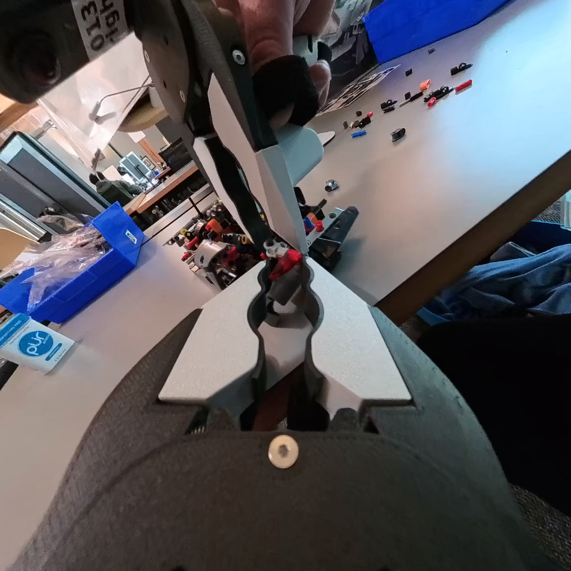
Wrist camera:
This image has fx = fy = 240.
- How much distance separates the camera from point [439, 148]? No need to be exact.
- around 21 centimeters
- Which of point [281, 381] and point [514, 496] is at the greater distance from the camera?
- point [514, 496]
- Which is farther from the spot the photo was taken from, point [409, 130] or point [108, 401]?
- point [409, 130]
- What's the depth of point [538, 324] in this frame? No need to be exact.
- around 25 centimeters
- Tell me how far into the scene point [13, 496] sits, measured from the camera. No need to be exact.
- around 18 centimeters
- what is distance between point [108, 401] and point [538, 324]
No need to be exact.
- around 36 centimeters
